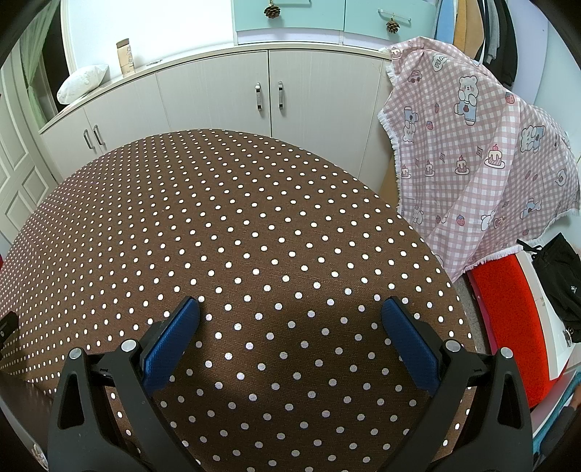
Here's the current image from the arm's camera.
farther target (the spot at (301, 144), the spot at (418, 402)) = spot at (301, 144)
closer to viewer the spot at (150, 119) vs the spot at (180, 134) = spot at (180, 134)
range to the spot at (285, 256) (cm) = 13.0
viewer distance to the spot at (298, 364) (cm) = 9.4
